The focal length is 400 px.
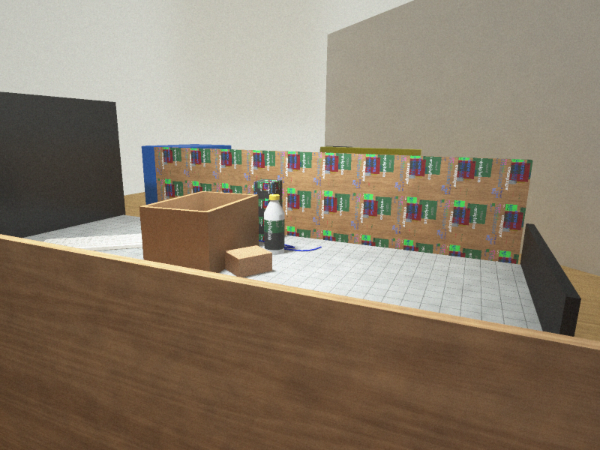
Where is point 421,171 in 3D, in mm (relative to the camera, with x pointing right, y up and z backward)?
(436, 192, -1419)

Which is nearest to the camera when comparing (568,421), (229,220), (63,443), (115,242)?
(568,421)

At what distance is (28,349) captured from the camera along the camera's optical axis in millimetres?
794

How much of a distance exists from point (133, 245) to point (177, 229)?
12.88 inches

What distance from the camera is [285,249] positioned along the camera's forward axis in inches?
49.29

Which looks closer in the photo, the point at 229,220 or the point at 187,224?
the point at 187,224

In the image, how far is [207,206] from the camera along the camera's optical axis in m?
1.293

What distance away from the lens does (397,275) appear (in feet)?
3.408

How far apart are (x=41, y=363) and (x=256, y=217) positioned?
65.9 centimetres

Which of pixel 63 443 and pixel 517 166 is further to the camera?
pixel 517 166

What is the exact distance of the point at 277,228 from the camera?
1182mm

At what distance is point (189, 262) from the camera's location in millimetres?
1010

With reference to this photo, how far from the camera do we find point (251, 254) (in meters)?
1.030

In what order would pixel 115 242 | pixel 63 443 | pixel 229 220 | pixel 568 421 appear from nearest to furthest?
pixel 568 421, pixel 63 443, pixel 229 220, pixel 115 242

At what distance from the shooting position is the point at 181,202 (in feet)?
3.864

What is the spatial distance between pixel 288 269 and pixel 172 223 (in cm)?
32.5

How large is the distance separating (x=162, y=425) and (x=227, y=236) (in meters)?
0.503

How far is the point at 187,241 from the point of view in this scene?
3.276 ft

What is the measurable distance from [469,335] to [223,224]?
0.730 metres

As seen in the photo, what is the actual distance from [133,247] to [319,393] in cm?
91.1

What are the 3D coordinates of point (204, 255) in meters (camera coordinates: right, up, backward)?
(-0.239, -0.076, -0.991)

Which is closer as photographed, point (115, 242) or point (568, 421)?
point (568, 421)

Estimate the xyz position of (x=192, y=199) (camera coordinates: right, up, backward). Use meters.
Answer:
(-0.333, 0.080, -1.228)
